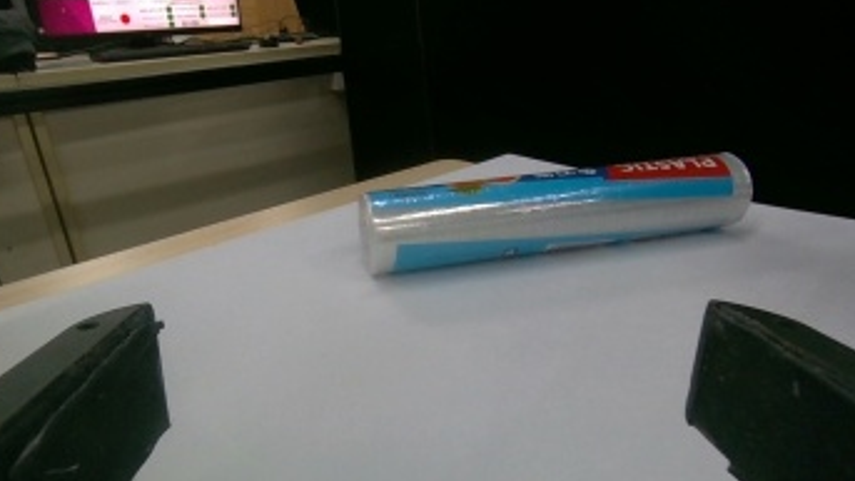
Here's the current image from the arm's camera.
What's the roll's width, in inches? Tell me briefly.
It measures about 2.2 inches.
